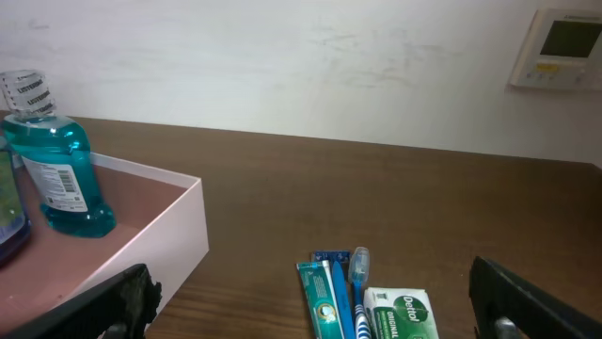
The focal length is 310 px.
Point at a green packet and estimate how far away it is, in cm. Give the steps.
Pixel: (314, 271)
Opposite edges: (307, 303), (334, 298)
Apparent span = √((334 − 307)² + (303 − 298)²) = 27 px
Actual span ≈ 2.4 cm
Distance = focal length × actual span ÷ apparent span = 310 × 2.4 ÷ 27 = 27.6 cm
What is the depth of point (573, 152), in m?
0.619
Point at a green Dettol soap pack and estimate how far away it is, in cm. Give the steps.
Pixel: (398, 306)
Opposite edges: (367, 313), (432, 313)
Apparent span = 432 − 367 = 65 px
Actual span ≈ 5.2 cm
Distance = focal length × actual span ÷ apparent span = 310 × 5.2 ÷ 65 = 24.8 cm
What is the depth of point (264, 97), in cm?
60.6
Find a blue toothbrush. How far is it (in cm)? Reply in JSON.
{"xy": [360, 259], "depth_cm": 30.6}
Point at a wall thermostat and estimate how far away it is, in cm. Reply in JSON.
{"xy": [559, 62], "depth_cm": 53.5}
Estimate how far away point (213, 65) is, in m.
0.581
